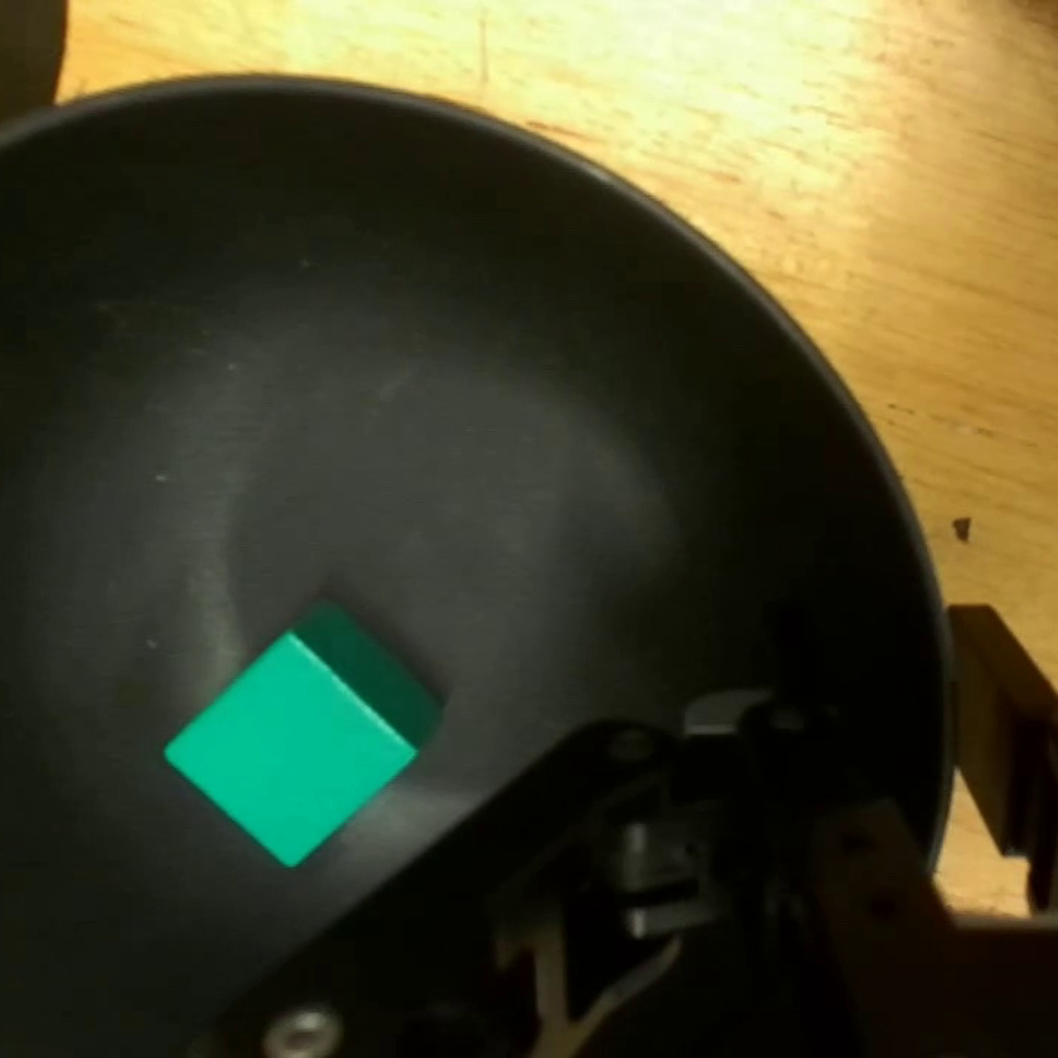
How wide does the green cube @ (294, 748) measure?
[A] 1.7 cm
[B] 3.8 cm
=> B
